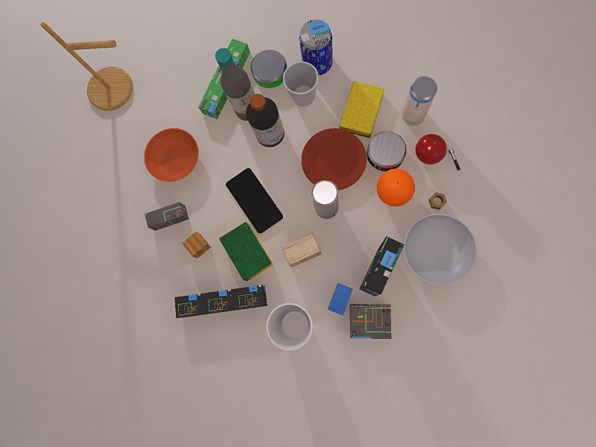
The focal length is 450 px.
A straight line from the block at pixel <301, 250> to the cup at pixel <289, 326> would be 16.7 cm long.
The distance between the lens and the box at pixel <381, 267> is 79.8 cm.
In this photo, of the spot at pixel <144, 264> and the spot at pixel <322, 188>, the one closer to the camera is the spot at pixel <322, 188>.
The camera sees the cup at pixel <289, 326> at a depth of 95.4 cm.
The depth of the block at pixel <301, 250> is 93.8 cm.
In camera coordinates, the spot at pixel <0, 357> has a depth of 100.3 cm.
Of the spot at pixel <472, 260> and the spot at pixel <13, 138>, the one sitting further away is the spot at pixel <13, 138>.
